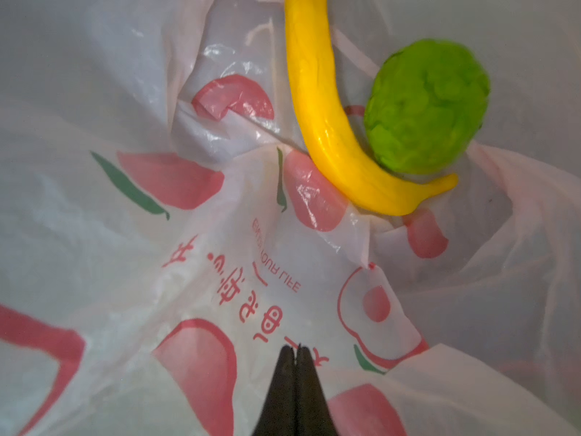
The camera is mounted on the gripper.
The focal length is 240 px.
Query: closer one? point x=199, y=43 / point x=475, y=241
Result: point x=199, y=43
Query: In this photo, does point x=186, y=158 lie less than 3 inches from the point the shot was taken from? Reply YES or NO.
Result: NO.
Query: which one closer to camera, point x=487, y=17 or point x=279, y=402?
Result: point x=279, y=402
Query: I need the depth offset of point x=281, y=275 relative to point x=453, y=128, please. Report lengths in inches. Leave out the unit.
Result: 2.0
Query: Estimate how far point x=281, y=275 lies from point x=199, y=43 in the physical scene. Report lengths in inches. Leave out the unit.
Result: 6.3
